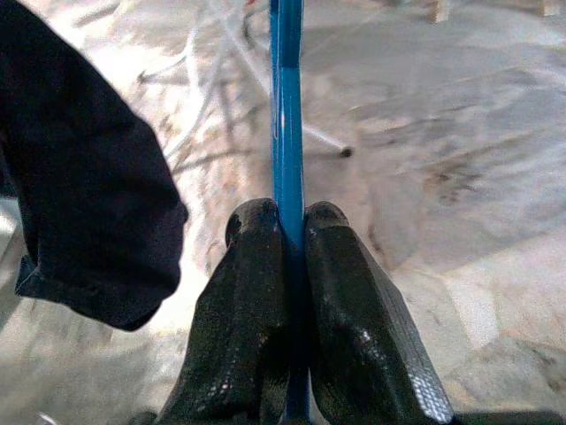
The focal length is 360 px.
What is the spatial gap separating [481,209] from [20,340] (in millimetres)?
1159

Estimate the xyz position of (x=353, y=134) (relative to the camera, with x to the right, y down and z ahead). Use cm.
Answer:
(22.1, -23.9, 113.9)

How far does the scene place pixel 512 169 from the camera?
1.040 m

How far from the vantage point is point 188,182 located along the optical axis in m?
1.034

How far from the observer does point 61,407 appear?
28.12 inches

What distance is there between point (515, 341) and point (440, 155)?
0.542m

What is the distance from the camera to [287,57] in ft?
0.316

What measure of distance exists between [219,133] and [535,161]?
963mm

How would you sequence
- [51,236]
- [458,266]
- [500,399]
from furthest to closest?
[458,266]
[500,399]
[51,236]

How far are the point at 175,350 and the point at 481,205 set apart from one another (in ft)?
2.792

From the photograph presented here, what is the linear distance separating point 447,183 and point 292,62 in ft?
3.355

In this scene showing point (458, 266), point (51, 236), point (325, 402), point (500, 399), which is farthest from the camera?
point (458, 266)

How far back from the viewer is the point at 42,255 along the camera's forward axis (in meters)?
0.301

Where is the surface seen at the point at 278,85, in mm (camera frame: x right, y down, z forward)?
(-1, -34, 97)

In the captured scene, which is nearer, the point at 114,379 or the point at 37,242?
the point at 37,242

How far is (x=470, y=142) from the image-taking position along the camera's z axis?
1.105m

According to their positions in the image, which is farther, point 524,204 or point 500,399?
point 524,204

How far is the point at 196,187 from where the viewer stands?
3.356ft

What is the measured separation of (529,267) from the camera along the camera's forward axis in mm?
865

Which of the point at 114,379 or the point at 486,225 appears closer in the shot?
the point at 114,379

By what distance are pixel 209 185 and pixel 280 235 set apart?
3.198ft

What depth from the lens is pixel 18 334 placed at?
79.4cm

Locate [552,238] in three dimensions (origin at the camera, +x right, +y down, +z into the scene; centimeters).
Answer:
(68.5, 7.4, 91.1)
